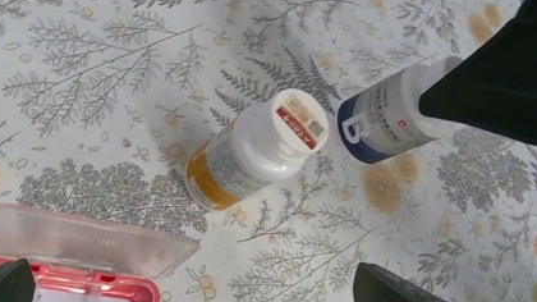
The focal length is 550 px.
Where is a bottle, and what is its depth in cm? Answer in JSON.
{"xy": [257, 150], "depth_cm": 31.6}
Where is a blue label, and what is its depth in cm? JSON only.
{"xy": [363, 150], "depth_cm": 38.2}
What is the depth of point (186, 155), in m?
0.40
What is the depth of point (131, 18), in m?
0.41
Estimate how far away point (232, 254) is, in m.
0.39
